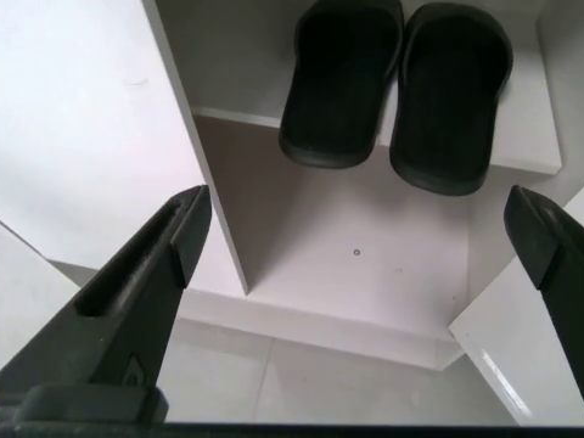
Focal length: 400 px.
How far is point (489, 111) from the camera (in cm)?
34.3
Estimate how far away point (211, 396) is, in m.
0.593
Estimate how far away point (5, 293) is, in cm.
68.6
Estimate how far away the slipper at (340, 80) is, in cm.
36.6
